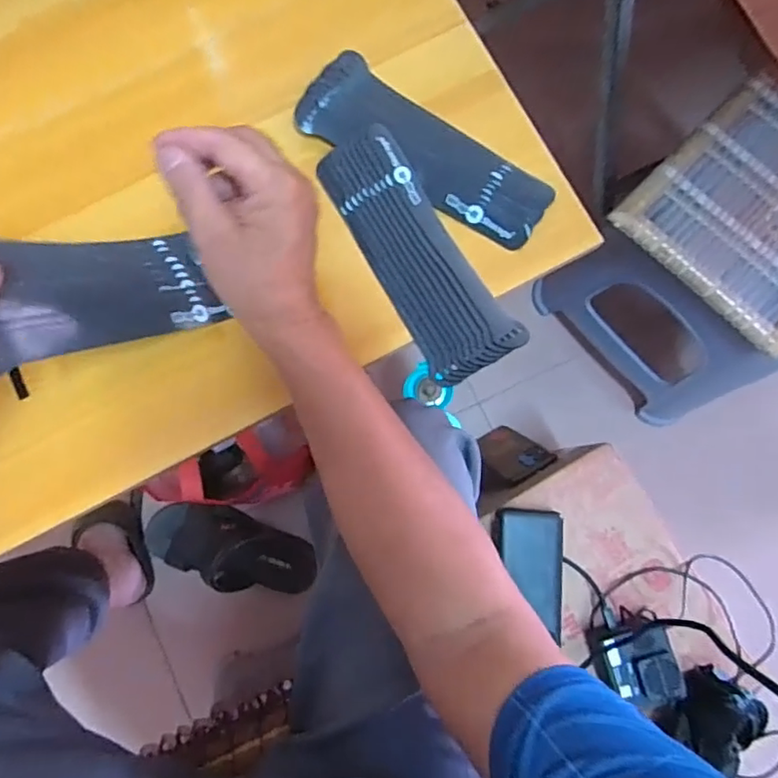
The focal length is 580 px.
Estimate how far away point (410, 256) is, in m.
0.43
